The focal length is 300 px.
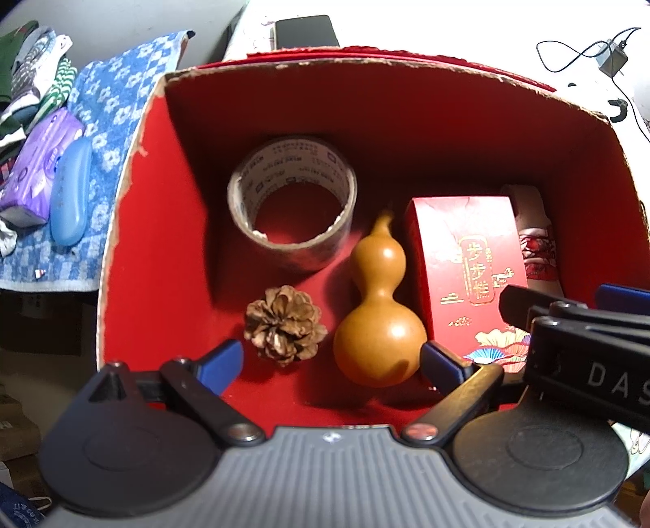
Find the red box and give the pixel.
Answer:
(170,243)

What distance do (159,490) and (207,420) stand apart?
0.027 meters

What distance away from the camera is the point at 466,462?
0.166 ft

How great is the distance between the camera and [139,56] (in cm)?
63.1

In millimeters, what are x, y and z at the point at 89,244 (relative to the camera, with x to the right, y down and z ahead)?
(-538, -56, 517)

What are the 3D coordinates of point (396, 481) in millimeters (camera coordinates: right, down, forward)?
(12, 41, 48)

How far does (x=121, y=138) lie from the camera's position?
575 mm

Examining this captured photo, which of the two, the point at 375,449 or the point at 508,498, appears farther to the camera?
the point at 375,449

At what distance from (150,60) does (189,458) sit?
1016mm

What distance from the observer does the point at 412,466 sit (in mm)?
52

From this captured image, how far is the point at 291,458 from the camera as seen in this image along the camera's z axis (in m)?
0.056

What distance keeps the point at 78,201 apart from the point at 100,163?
0.398ft

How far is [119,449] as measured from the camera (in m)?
0.046

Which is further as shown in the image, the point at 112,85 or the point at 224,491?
the point at 112,85

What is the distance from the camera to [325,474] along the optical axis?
0.051 metres

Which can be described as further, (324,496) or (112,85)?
(112,85)

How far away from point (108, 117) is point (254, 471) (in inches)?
36.77

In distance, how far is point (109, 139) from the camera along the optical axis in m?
0.577
